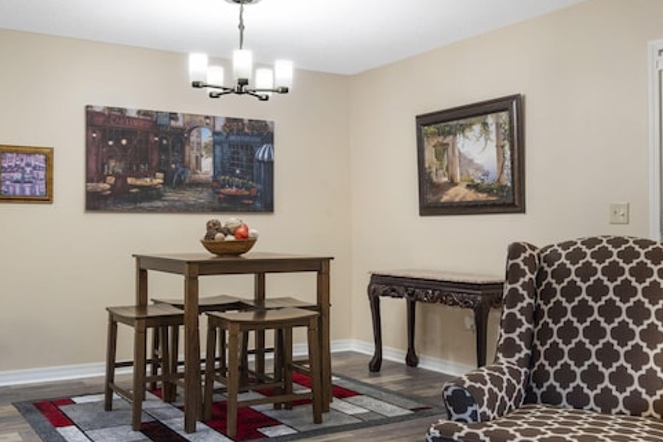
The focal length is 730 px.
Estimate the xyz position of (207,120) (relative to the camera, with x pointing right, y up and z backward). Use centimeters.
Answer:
(-92, 75, -538)

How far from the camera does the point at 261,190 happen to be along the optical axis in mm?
5628

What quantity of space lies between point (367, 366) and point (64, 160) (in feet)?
8.39

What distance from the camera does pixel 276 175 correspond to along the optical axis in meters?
5.71

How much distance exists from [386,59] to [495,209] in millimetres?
1572

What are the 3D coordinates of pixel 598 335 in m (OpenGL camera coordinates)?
(0.90, -0.39, -2.46)

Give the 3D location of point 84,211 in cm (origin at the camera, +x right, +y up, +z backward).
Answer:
(-168, 7, -492)

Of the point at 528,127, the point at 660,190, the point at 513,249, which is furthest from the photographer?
the point at 528,127

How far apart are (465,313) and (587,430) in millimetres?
2855

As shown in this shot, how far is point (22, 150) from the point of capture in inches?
185

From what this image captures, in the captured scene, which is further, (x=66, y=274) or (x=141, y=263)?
(x=66, y=274)

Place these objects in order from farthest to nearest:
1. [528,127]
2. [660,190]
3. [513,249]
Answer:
[528,127], [660,190], [513,249]

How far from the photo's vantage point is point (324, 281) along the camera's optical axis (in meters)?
3.84

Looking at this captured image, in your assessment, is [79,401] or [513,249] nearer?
[513,249]

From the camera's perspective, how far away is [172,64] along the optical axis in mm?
5248

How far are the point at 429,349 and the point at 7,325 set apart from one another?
2862 millimetres

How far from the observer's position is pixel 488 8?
169 inches

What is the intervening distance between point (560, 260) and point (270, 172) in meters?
3.33

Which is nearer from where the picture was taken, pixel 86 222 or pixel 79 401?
pixel 79 401

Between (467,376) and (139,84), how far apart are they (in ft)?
12.0

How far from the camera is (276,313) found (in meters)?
3.71

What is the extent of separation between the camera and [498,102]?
467 cm

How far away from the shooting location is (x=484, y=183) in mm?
4802
